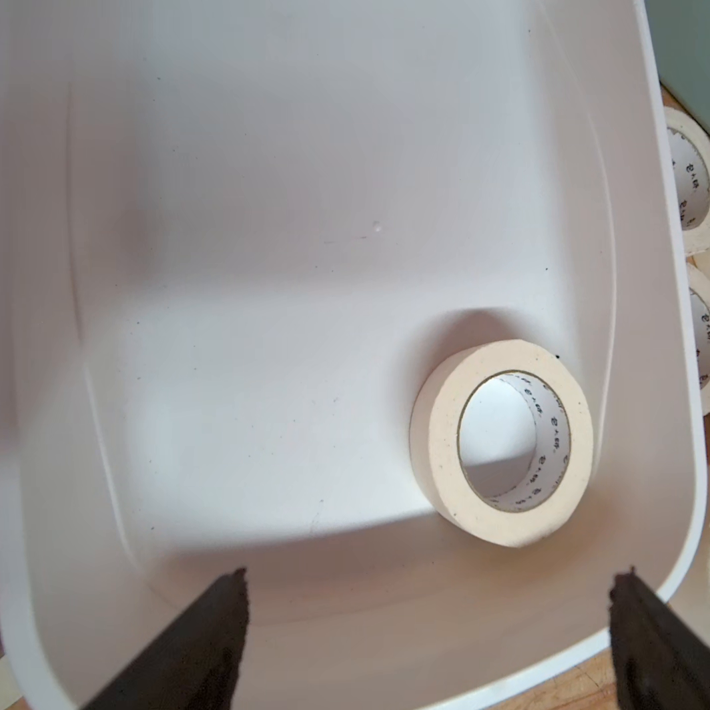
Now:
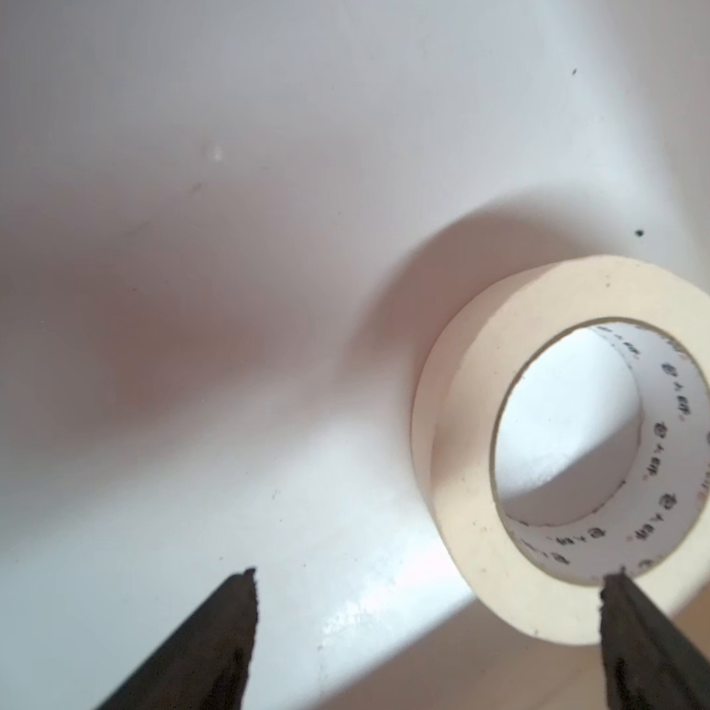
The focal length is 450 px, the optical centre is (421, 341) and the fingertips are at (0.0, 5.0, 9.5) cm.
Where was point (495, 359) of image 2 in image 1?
[471, 372]
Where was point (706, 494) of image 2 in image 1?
[556, 486]
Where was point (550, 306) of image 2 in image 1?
[505, 356]
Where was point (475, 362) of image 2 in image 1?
[460, 371]
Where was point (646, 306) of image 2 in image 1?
[551, 378]
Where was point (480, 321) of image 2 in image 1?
[467, 355]
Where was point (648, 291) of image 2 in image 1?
[554, 371]
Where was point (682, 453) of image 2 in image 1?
[550, 467]
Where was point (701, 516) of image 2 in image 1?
[551, 496]
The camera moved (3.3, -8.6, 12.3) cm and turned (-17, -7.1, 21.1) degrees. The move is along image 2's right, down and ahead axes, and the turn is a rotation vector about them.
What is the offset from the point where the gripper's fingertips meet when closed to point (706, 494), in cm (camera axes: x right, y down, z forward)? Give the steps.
Match in image 1: (556, 486)
Lens distortion: small
Without the rotation = (556, 486) rotated by (17, 7.1, -21.1) degrees = (633, 285)
Disparity in y = 285 - 494 = -209 px
Pixels from centre = 285 - 341 = -56 px
Depth = (focal length * move down - pixels from centre * move ahead) / disparity = (450 * (-8.6) - (-56) * 12.3) / (-209) = (-3870 - (-688.8)) / (-209) = -3181.2 / (-209) = 15.2 cm
Right of the camera ≈ 9.6 cm
Down from the camera ≈ 4.9 cm
From the fingertips = (right, down, depth) - fingertips = (9.6, 4.9, 15.2) - (0.0, 5.0, 9.5) = (9.6, -0.1, 5.7) cm
Is that point where the fingertips would close? no
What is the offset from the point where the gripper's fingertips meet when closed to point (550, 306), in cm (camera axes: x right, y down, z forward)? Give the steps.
Match in image 1: (505, 356)
Lens distortion: small
Without the rotation = (505, 356) rotated by (17, 7.1, -21.1) degrees = (543, 176)
Disparity in y = 176 - 306 = -130 px
Pixels from centre = 176 - 341 = -165 px
Depth = (focal length * move down - pixels from centre * move ahead) / disparity = (450 * (-8.6) - (-165) * 12.3) / (-130) = (-3870 - (-2029.5)) / (-130) = -1840.5 / (-130) = 14.2 cm
Right of the camera = (x - centre x) * depth / focal length = (550 - 421) * 14.2 / 450 = 4.1 cm
Down from the camera = (y - centre y) * depth / focal length = (306 - 341) * 14.2 / 450 = -1.1 cm
From the fingertips = (right, down, depth) - fingertips = (4.1, -1.1, 14.2) - (0.0, 5.0, 9.5) = (4.1, -6.1, 4.7) cm
Is that point where the fingertips would close? no
